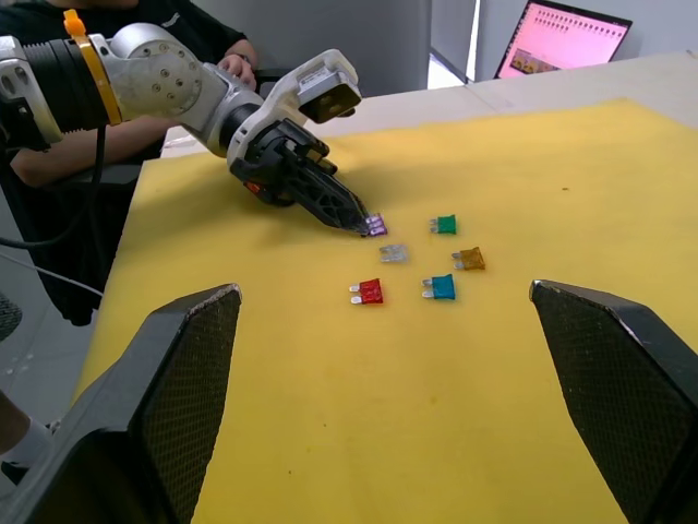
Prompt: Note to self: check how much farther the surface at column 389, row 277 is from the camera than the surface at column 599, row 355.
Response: 204 mm

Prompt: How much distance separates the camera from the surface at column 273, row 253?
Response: 311 mm

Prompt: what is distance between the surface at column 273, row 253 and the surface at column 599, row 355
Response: 255 mm

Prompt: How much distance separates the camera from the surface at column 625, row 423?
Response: 71 mm

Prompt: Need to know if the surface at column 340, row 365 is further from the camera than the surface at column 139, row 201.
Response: no

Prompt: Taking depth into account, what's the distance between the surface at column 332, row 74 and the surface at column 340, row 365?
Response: 207 mm

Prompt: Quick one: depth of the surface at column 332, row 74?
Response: 313 mm

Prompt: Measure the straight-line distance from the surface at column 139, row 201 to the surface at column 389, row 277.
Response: 244 mm

